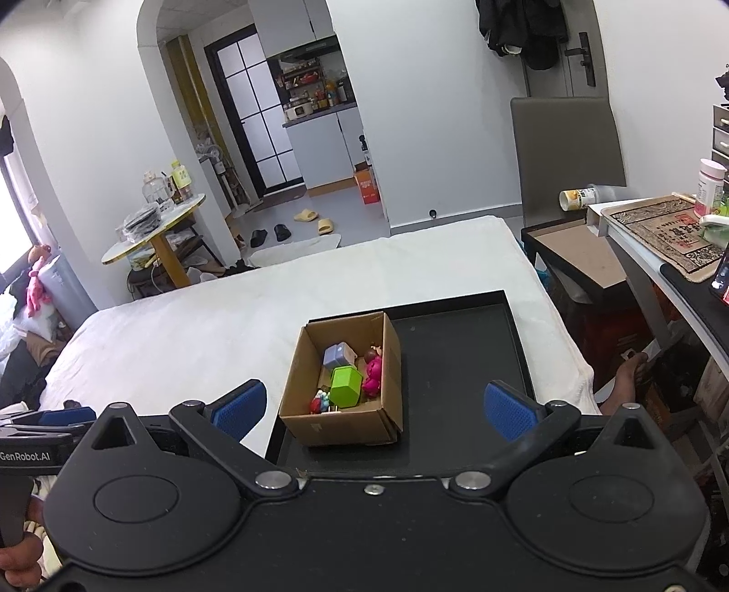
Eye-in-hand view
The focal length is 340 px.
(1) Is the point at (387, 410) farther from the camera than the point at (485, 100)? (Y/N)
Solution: N
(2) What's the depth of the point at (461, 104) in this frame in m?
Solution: I'd estimate 1.445 meters.
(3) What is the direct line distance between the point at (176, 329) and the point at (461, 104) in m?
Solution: My estimate is 1.575 meters.
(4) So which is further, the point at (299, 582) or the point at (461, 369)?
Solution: The point at (461, 369) lies farther out.
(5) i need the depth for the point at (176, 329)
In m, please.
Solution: Depth: 0.879 meters.
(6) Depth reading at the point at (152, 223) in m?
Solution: 1.019 meters or so.
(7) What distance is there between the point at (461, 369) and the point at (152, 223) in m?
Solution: 1.128 meters
